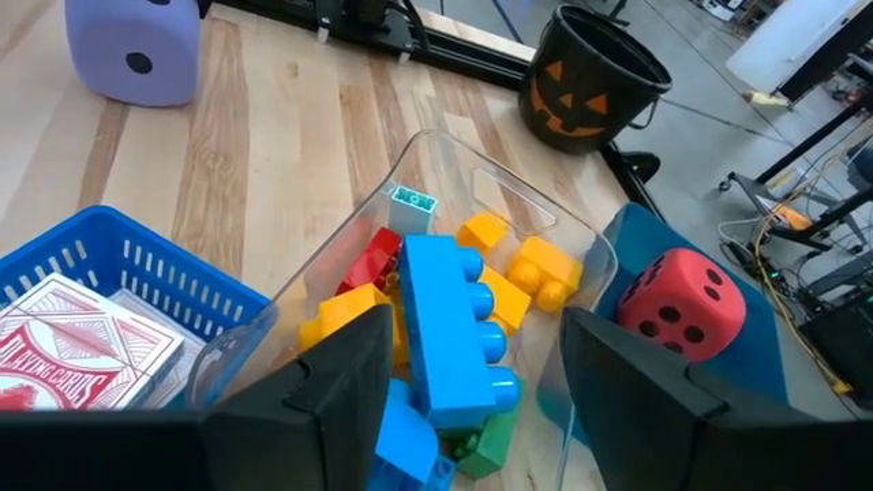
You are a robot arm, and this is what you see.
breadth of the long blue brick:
0.059 m
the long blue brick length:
0.129 m
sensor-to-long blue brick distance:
0.271 m
